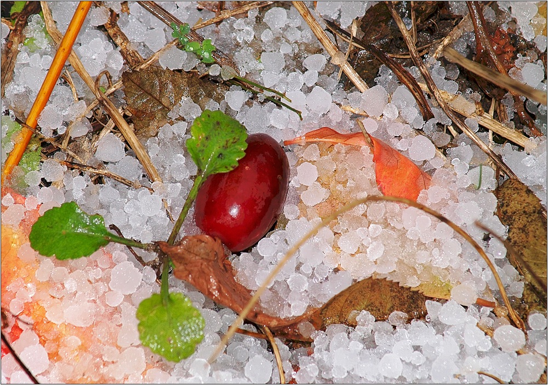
The sprig with small leaves at <92, 234> measures 3 cm across.
The span of the glossy red fruit from edge to edge is 1 cm.
